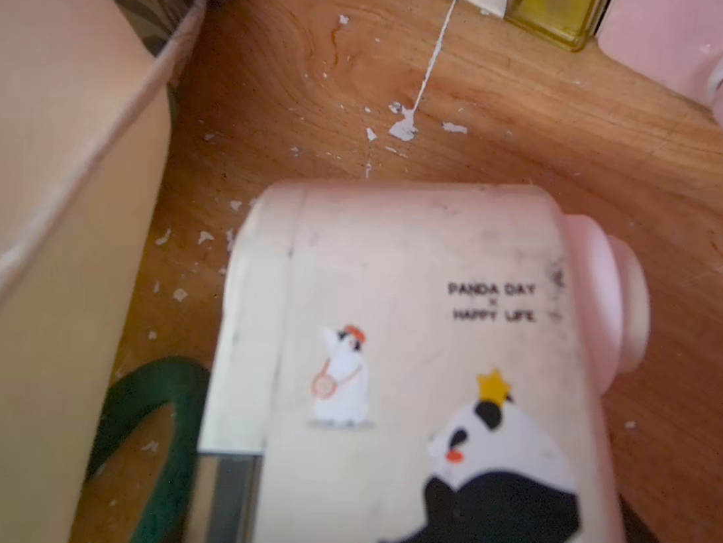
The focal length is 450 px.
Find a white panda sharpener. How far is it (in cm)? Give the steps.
Position in the image: (433, 327)
Edge pixels: (207, 398), (600, 406)
Apparent size = sqrt((600 - 207)^2 + (406 - 398)^2) = 393 px
Physical size: about 5.8 cm
Depth = focal length * physical size / apparent size = 450 * 5.8 / 393 = 6.6 cm
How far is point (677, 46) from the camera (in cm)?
15.2
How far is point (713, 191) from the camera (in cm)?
16.0
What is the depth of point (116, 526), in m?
0.155
